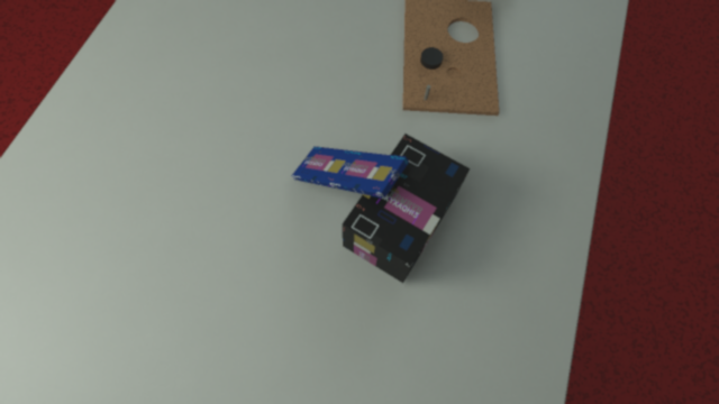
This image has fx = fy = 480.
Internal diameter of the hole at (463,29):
0.05 m
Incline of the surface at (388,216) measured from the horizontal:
0 deg
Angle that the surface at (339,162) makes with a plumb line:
52 deg
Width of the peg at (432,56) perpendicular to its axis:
0.03 m
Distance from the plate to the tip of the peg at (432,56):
0.01 m
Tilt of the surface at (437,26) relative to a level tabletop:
0 deg
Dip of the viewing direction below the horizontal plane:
67 deg
